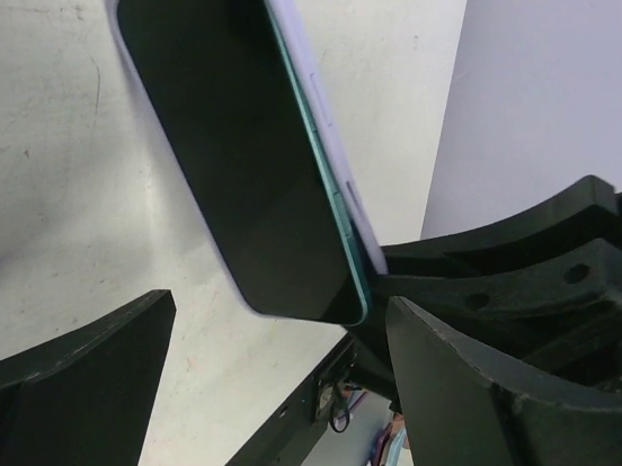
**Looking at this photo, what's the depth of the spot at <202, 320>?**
26.6 cm.

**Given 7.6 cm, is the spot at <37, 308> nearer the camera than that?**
No.

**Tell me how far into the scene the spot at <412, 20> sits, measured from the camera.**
44.4 cm.

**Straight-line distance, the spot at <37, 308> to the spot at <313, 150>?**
12.5 cm.

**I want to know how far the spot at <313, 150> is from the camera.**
14.9 cm.

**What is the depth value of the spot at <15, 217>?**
15.3 cm.

